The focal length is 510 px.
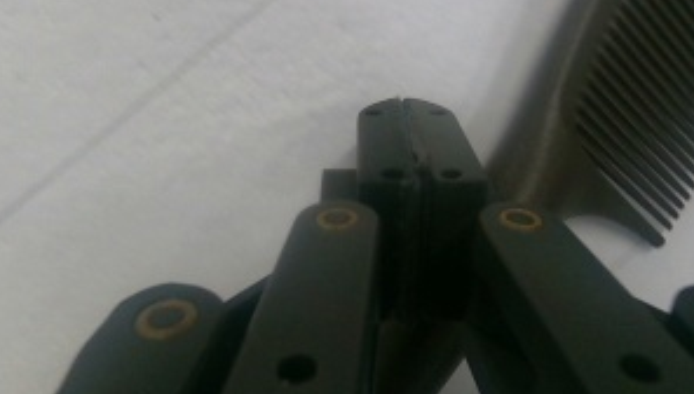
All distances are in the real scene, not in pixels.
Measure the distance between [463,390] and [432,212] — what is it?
0.052 meters

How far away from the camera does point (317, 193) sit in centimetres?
10.9

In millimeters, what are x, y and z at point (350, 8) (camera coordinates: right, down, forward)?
(1, -40, 107)

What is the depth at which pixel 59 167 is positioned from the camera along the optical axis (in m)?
0.106

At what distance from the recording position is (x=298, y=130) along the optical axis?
0.108m

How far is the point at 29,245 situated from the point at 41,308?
0.013 metres

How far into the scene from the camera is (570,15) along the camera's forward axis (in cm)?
10.8

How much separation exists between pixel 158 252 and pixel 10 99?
0.139ft

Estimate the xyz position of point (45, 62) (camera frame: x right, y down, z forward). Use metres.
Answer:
(-0.061, -0.027, 0.105)

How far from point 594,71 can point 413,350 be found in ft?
0.211

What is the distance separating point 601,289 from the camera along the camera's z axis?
64mm

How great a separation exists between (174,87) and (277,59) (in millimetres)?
22

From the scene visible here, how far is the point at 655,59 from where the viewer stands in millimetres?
98

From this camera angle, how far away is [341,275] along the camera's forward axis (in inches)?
2.68

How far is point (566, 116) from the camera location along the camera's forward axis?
0.097 metres

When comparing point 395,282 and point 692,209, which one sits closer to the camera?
point 395,282

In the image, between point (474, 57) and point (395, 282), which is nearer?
point (395, 282)

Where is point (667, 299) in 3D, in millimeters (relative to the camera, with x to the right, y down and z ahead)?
(74, 23, 114)

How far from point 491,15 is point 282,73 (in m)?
0.047

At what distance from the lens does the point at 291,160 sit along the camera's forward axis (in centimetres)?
10.8
